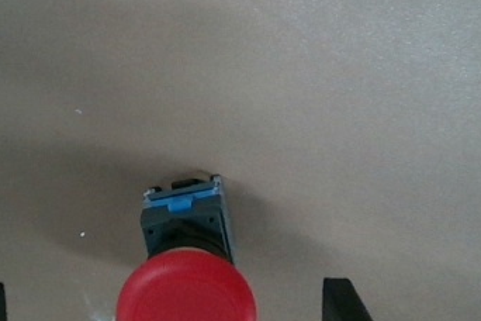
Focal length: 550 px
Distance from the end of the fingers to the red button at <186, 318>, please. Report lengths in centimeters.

I'd put it at 1.0 centimeters.

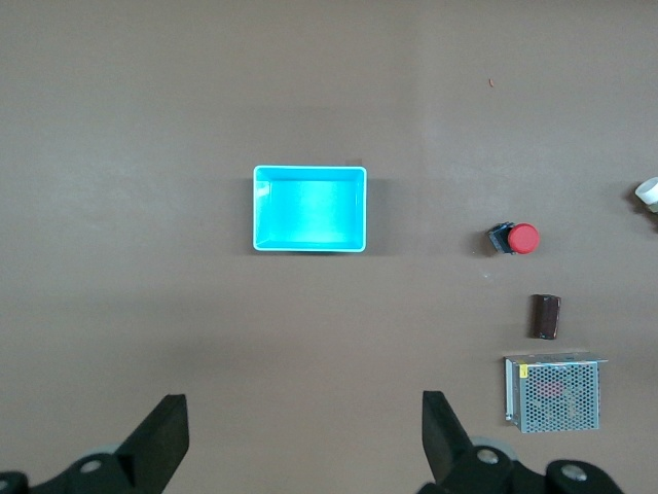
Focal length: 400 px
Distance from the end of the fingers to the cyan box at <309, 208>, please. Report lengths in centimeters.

I'd put it at 43.6 centimeters.

